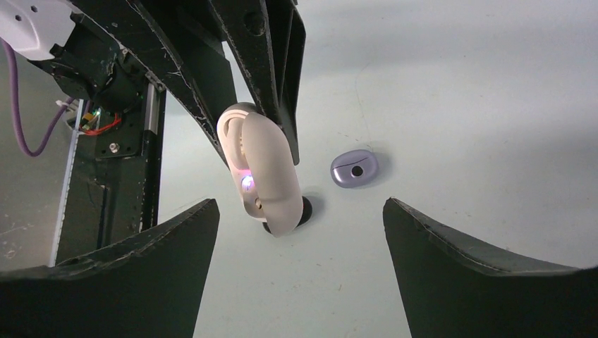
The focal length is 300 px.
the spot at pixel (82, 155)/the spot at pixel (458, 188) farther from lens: The spot at pixel (82, 155).
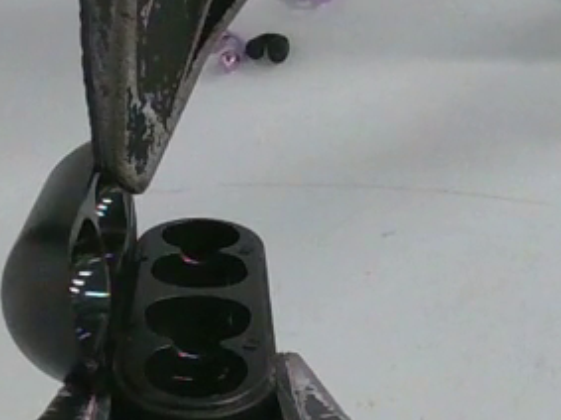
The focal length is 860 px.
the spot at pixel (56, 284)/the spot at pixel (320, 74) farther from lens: The spot at pixel (320, 74).
